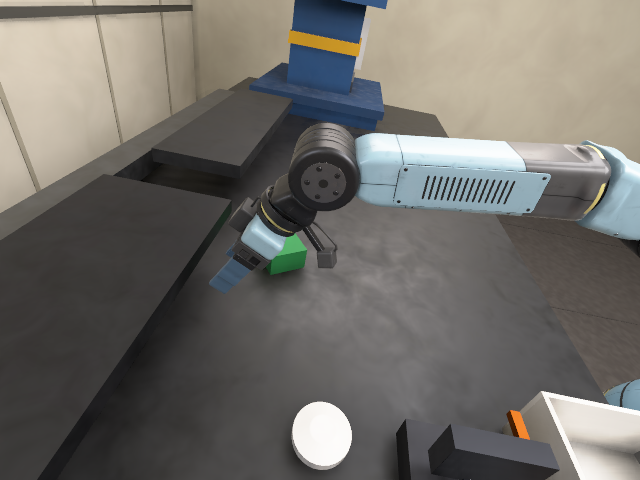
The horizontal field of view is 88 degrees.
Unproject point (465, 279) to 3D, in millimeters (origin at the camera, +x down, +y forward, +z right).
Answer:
(95, 797, 350)

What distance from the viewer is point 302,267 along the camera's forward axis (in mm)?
734

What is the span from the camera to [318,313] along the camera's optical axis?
63.7 centimetres

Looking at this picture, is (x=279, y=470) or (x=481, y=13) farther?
(x=481, y=13)

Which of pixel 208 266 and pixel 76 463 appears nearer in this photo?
pixel 76 463

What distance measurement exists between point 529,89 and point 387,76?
120.6cm

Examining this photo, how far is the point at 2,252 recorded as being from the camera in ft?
1.558

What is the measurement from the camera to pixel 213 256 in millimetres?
717

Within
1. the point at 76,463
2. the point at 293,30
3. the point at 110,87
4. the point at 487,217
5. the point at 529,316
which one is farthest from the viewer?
the point at 110,87

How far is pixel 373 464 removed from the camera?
0.444 m

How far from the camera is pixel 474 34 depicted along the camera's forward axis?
8.678 feet

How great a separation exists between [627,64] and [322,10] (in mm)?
2722

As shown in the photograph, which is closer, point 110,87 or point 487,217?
point 487,217

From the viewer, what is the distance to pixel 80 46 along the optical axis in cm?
175.1

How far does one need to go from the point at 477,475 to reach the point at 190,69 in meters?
3.432

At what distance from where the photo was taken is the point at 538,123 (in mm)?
2966

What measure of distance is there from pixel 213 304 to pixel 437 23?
2956 millimetres

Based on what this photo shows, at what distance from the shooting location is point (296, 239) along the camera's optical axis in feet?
2.396

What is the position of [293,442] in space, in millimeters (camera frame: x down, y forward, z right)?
(263, 430, -34)

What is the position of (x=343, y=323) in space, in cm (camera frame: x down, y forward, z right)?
(15.8, 62.8, 4.5)

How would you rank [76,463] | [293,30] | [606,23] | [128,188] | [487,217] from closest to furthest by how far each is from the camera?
1. [76,463]
2. [128,188]
3. [487,217]
4. [293,30]
5. [606,23]

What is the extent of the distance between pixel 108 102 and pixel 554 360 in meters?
2.491

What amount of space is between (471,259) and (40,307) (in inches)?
34.44
